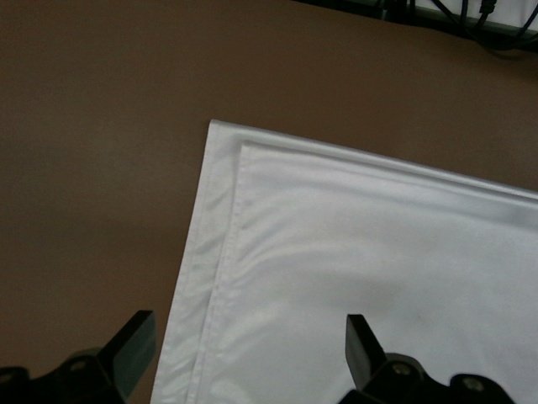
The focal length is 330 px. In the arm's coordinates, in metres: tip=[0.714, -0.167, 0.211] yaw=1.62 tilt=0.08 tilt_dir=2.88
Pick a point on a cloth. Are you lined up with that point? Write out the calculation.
Cloth: at (311, 233)
Where the gripper would land: (258, 258)
Gap right in the picture: about 0.061 m
Gap up in the picture: about 0.027 m
Picture right, in the arm's axes = (cos(yaw), sin(yaw)) = (cos(1.62), sin(1.62)) = (-0.049, 0.999)
Picture up, in the arm's axes = (-sin(yaw), cos(yaw)) = (-0.999, -0.049)
Move = gap right * picture right + gap up * picture up = 0.061 * (-0.049, 0.999) + 0.027 * (-0.999, -0.049) = (-0.030, 0.060) m
New position = tip + move = (0.714, -0.167) + (-0.030, 0.060) = (0.684, -0.107) m
Length of the move = sqrt((-0.030)^2 + 0.060^2) = 0.067 m
Lined up (within 0.02 m)? 0.067 >= 0.02, so no
